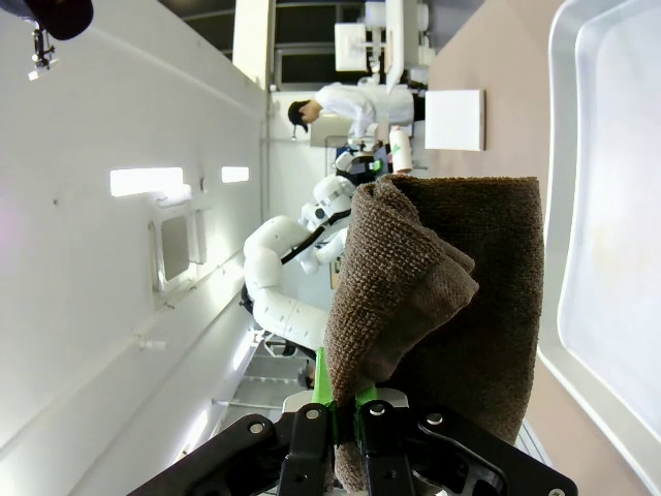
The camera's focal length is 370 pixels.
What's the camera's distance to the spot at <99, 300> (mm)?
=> I'd say 1998 millimetres.
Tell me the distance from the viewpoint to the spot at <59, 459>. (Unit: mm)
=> The depth is 1411 millimetres.
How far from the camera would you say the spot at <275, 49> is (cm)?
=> 538.3 centimetres or so.
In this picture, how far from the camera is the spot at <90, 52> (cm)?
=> Looks like 167.2 centimetres.
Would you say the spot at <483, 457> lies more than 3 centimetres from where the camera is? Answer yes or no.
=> yes
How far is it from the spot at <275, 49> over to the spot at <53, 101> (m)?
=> ~4.695 metres
